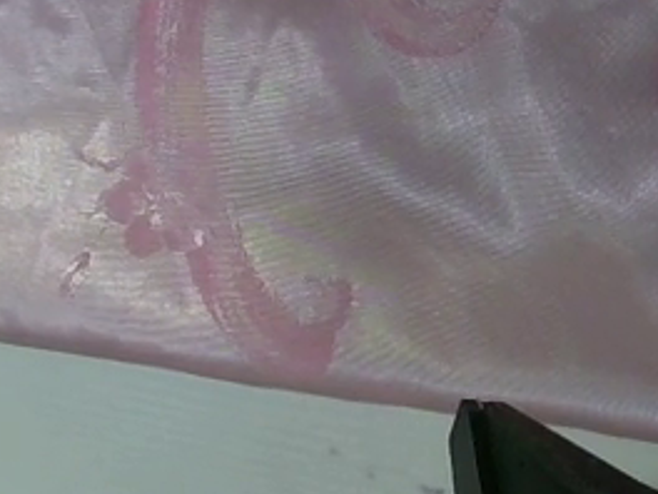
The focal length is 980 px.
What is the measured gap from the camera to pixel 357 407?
24.6 centimetres

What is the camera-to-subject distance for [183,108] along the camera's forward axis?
0.698ft

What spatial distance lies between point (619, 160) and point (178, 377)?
0.124 m

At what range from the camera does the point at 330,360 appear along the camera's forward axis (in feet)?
0.767

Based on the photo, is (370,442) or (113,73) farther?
(370,442)

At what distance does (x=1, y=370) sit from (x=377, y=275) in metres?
0.122

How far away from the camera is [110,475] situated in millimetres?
282

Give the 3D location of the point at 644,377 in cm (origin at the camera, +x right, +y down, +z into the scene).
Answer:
(6.8, 2.9, 21.9)

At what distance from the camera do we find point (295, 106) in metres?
0.206

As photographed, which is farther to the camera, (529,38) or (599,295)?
(599,295)

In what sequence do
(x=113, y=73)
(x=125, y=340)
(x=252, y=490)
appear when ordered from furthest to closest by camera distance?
(x=252, y=490), (x=125, y=340), (x=113, y=73)

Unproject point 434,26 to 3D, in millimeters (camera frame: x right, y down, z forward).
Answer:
(20, -42, 193)

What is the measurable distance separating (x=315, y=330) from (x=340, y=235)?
0.082 ft

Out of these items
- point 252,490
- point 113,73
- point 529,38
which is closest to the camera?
point 529,38

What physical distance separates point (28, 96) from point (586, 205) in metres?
0.125

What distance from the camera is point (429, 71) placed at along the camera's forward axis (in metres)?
0.198

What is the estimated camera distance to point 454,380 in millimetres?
231

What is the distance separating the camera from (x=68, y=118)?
0.724 feet

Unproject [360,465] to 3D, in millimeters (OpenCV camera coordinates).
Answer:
(8, 57, 254)

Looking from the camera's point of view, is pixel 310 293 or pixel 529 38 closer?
pixel 529 38

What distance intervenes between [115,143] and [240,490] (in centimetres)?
10.6

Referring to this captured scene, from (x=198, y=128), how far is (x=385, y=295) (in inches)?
2.23

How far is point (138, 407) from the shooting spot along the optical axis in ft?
0.877
